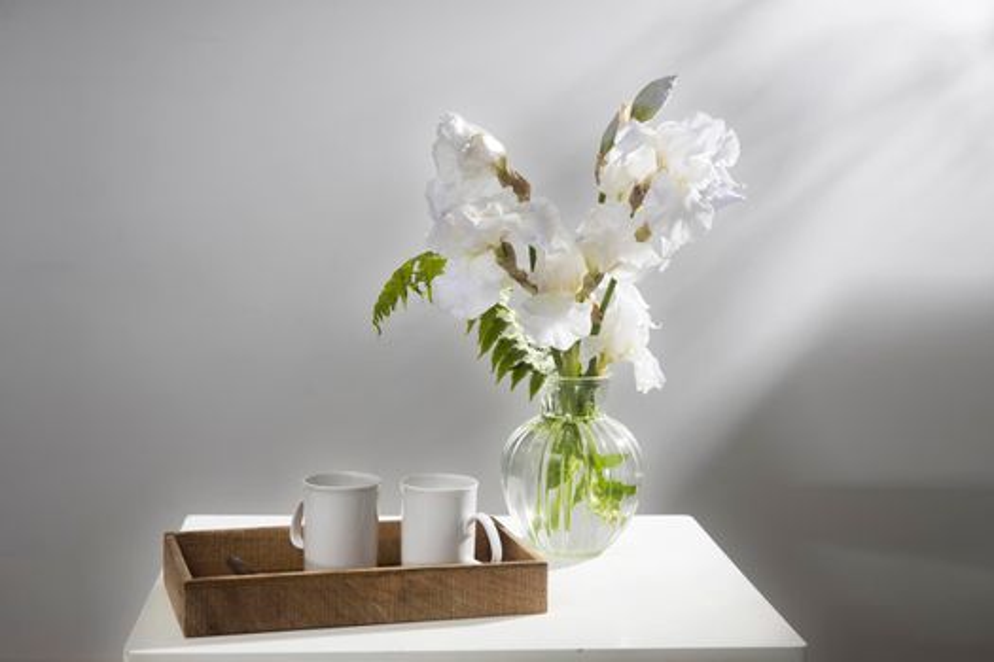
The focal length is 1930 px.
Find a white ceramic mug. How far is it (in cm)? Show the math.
Pixel: (442, 521)
Opposite edges: (404, 479), (493, 562)
Apparent span = sqrt((493 - 404)^2 + (562 - 479)^2) = 122 px
Real span: about 13.1 cm
Distance = focal length * real span / apparent span = 1930 * 13.1 / 122 = 207.2 cm
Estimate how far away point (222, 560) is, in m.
2.11
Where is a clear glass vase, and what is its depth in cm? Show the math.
Pixel: (572, 471)
Opposite edges: (568, 557), (576, 377)
Apparent span = sqrt((576 - 568)^2 + (557 - 377)^2) = 180 px
Real span: about 20.3 cm
Distance = focal length * real span / apparent span = 1930 * 20.3 / 180 = 217.7 cm
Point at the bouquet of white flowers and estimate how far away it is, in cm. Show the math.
Pixel: (567, 296)
Opposite edges: (536, 545), (650, 84)
Apparent span = sqrt((650 - 536)^2 + (545 - 84)^2) = 475 px
Real span: about 51.9 cm
Distance = focal length * real span / apparent span = 1930 * 51.9 / 475 = 210.9 cm
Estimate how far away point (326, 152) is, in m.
2.53
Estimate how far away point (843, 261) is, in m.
2.63
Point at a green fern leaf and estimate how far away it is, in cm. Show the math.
Pixel: (512, 348)
Opposite edges: (481, 314), (540, 386)
Apparent span = sqrt((540 - 481)^2 + (386 - 314)^2) = 93 px
Real span: about 10.7 cm
Distance = focal length * real span / apparent span = 1930 * 10.7 / 93 = 222.1 cm
